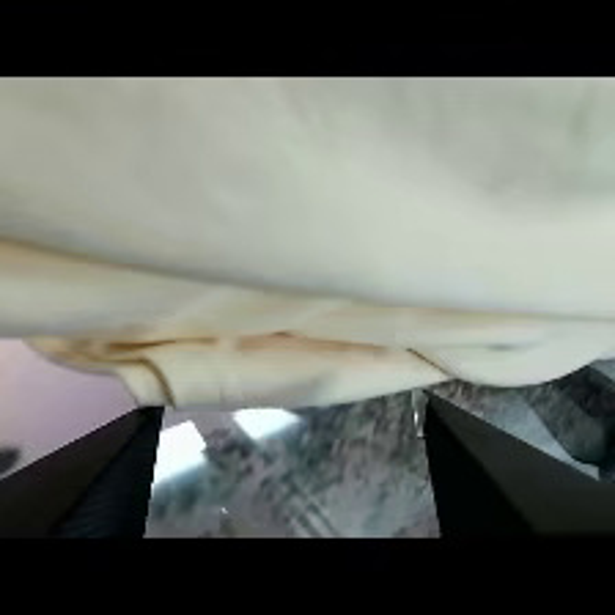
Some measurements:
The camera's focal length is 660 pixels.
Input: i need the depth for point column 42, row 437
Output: 0.206 metres
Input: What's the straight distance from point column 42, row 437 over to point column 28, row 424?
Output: 0.007 metres
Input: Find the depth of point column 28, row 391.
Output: 0.198 metres
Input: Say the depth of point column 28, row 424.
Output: 0.202 metres
